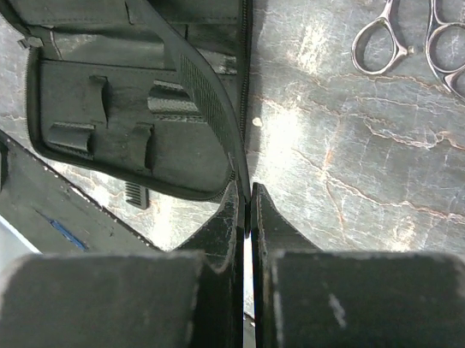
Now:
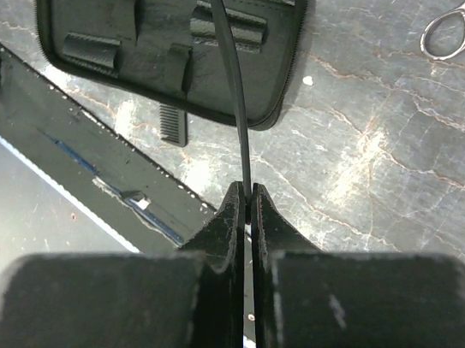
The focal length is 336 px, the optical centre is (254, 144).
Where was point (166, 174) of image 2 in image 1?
[146, 243]
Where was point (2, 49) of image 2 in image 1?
[8, 139]
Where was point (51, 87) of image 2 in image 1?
[46, 168]
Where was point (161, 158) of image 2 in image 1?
[140, 226]
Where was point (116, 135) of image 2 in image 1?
[100, 207]
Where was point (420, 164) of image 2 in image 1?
[391, 196]
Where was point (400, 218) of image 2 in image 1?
hidden
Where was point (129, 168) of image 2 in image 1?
[114, 241]
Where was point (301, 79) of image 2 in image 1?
[251, 122]
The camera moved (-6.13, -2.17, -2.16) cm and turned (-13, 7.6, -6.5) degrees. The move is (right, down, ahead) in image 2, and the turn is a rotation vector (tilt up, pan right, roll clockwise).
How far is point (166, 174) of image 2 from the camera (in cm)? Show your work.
In image 1: (146, 243)
Lens distortion: small
Without the rotation = (146, 243) rotated by (13, -7.6, 6.5) degrees = (93, 152)
Parallax in x = 93 - 166 = -73 px
Pixels from centre = 93 - 254 = -161 px
Depth = (focal length * move right - pixels from centre * move ahead) / parallax = (336 * (-6.13) - (-161) * (-2.16)) / (-73) = (-2059.68 - 347.76) / (-73) = -2407.44 / (-73) = 33.0 cm
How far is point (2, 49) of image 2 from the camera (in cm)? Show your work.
In image 1: (8, 139)
Lens distortion: small
Without the rotation = (8, 139) rotated by (13, -7.6, 6.5) degrees = (-74, 20)
Parallax in x = -74 - 2 = -76 px
Pixels from centre = -74 - 254 = -328 px
Depth = (focal length * move right - pixels from centre * move ahead) / parallax = (336 * (-6.13) - (-328) * (-2.16)) / (-76) = (-2059.68 - 708.48) / (-76) = -2768.16 / (-76) = 36.4 cm
